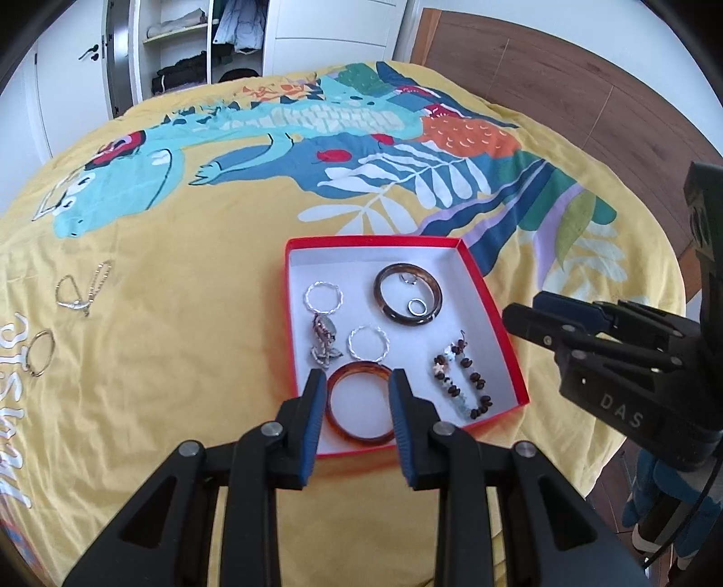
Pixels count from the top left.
Question: Quick one: point (464, 142) or point (410, 352), which is farther out from the camera?
Answer: point (464, 142)

Question: Say the depth of point (414, 178).
Answer: 42.8 centimeters

Question: How far from the camera would you say point (185, 342) is?
Answer: 22.7 centimeters

